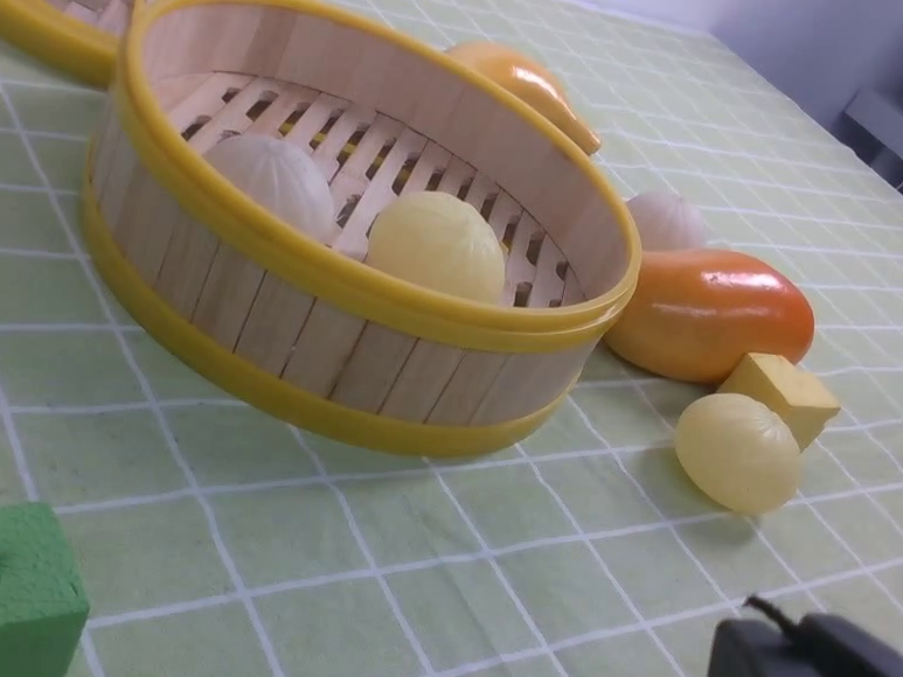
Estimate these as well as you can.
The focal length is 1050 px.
* **the yellow bun at (735, 441) width (real):** 53 mm
* **Distance (the yellow bun at (735, 441), the basket at (403, 369)):** 152 mm
* **the basket at (403, 369) camera depth:** 350 mm
